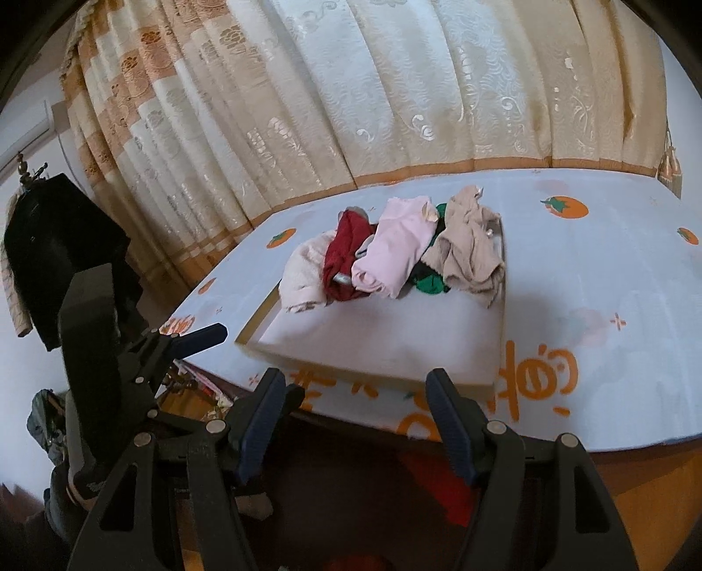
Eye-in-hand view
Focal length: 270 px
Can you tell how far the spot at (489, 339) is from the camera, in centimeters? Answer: Depth: 22.2 centimeters.
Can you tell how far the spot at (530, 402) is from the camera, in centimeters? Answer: Depth: 16.4 centimeters.
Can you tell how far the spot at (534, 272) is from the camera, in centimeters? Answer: Depth: 25.5 centimeters.
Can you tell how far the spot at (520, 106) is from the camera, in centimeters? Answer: Depth: 35.7 centimeters.
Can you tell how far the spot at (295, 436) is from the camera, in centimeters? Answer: Depth: 39.3 centimeters.
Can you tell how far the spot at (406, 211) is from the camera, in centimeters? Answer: Depth: 31.8 centimeters.
